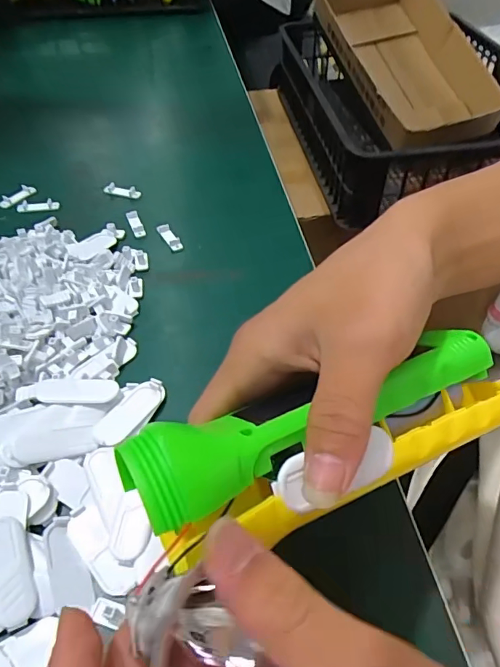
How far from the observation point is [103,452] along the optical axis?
0.264 m

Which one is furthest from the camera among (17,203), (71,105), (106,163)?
(71,105)

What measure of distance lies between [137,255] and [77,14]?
0.657 meters

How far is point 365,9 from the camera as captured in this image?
1.014 metres

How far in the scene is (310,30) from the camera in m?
1.026

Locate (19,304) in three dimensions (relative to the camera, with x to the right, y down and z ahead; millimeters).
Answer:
(-162, -21, 334)

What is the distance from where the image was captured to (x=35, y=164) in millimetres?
479

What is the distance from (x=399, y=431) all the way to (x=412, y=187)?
78.0cm

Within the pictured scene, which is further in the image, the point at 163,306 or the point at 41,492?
the point at 163,306

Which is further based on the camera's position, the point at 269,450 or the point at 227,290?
the point at 227,290

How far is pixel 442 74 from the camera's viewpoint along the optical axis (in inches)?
39.04

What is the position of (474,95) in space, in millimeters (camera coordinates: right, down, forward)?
(473, -500, 996)

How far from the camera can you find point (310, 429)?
159 millimetres

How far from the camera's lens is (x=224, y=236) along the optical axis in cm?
42.1

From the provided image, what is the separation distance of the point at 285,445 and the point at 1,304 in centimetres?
25.4

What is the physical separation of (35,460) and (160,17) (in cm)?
81.7

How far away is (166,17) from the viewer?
80.0cm

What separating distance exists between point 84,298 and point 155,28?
2.062 feet

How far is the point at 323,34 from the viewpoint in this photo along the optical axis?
40.01 inches

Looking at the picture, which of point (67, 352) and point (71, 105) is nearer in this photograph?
point (67, 352)

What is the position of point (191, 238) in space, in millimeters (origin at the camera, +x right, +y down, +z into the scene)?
(-50, -82, 408)

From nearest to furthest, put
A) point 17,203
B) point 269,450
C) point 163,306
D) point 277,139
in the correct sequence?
point 269,450 → point 163,306 → point 17,203 → point 277,139

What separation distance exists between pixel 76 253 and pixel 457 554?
0.367 meters
